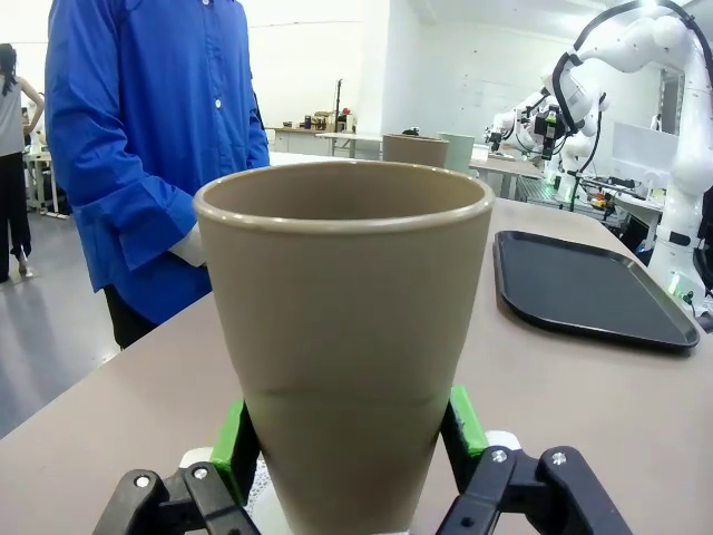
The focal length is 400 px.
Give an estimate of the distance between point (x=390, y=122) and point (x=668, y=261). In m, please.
3.250 m
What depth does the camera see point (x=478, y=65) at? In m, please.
3.839 m
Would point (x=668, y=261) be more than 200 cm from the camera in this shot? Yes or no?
no
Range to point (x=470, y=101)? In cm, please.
403.3 cm
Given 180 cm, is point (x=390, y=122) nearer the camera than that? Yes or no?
no
